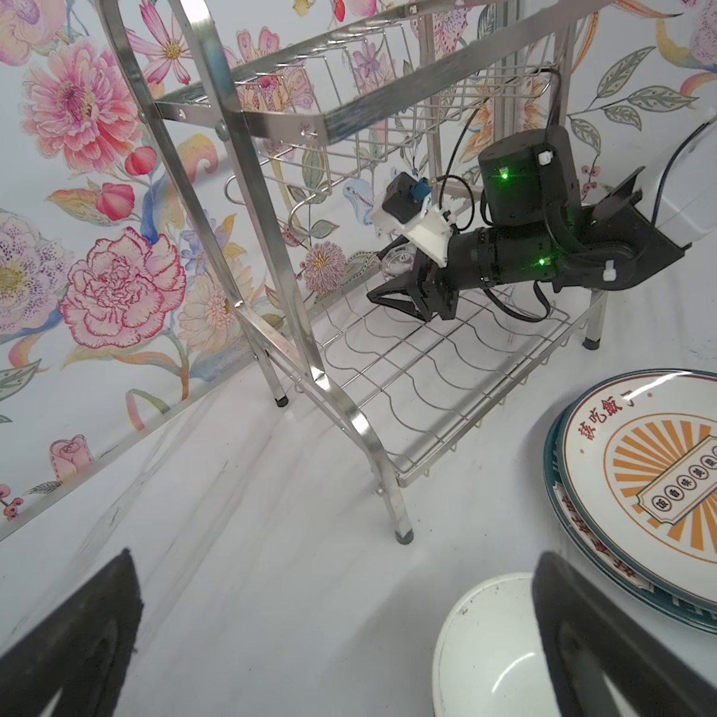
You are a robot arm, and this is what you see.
Someone facing the camera is told to glance toward the bowl at column 481, row 645. With 12 o'clock straight ahead, should they glance nearer 9 o'clock or 3 o'clock?
Options: 9 o'clock | 3 o'clock
=> 9 o'clock
Suppose a fan blew on the bowl at column 481, row 645 from the side that faces away from the centre of the picture. Which way would it get pushed, right or left?
Options: right | left
=> left
